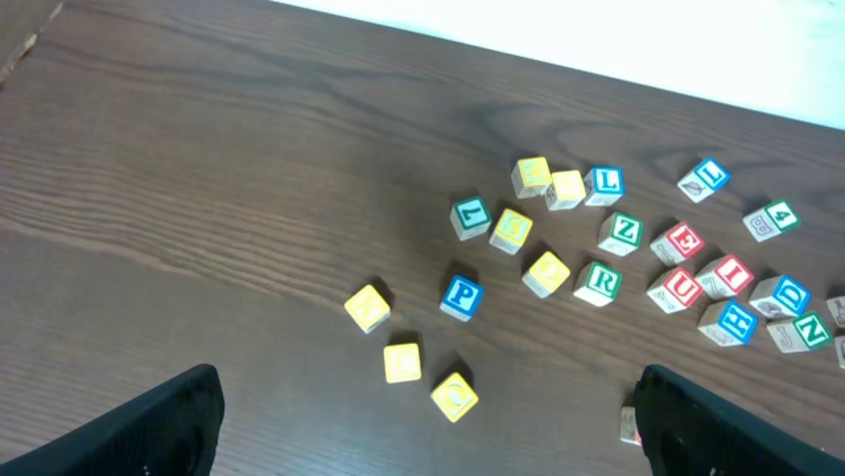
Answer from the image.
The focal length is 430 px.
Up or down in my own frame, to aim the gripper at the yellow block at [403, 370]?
Down
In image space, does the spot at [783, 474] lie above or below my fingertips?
Below
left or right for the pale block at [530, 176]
Right
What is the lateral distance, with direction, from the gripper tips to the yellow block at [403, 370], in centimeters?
Left by 1.9 centimeters
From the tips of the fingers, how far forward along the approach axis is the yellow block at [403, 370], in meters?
Approximately 0.210 meters
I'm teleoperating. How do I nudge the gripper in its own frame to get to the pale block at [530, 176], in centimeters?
Right by 10.6 centimeters / down by 6.4 centimeters / forward by 34.9 centimeters
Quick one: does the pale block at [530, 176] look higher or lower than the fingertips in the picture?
Higher
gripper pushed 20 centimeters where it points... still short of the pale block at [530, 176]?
Yes
